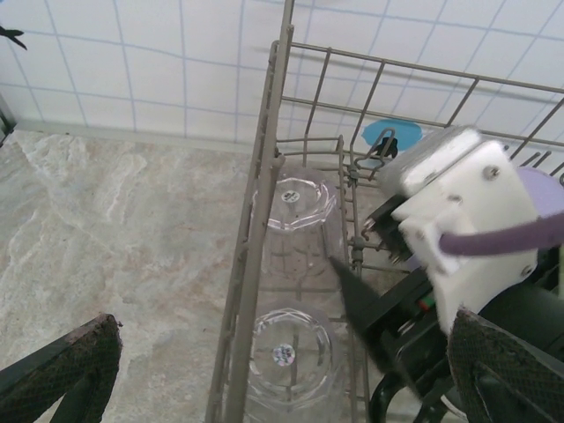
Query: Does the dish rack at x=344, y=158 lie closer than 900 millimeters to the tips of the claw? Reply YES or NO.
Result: YES
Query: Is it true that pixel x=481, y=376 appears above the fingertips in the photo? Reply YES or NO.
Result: NO
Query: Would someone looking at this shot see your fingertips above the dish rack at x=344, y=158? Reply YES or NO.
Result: NO
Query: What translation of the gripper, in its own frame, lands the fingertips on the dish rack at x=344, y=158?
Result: right by 88 millimeters, down by 87 millimeters, forward by 413 millimeters
